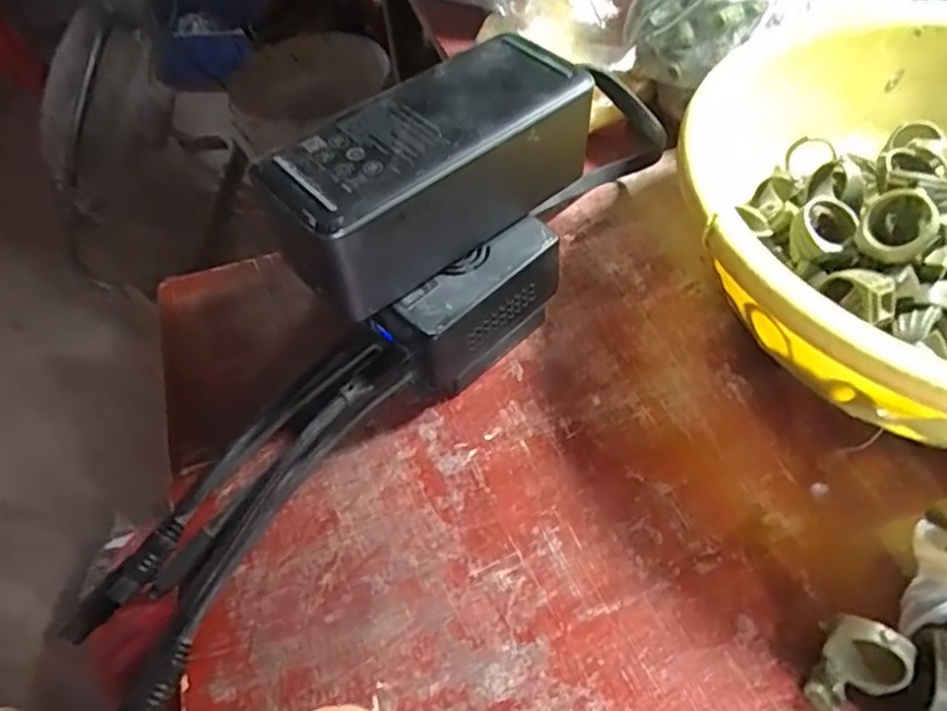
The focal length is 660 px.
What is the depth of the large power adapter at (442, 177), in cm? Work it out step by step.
Endpoints: (282, 254), (591, 75)
Actual span ~ 13.9 cm
Span in the image = sqrt((591 - 282)**2 + (254 - 75)**2) = 357 px
Depth = focal length * actual span / span in the image = 660 * 13.9 / 357 = 25.7 cm
